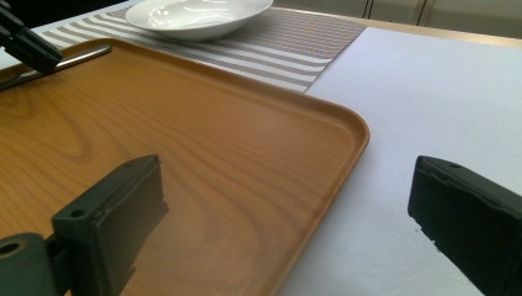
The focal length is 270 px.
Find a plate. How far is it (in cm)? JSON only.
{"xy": [185, 20], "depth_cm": 42.4}
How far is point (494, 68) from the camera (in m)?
0.276
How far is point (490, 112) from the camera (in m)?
0.223
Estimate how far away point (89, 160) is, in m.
0.195
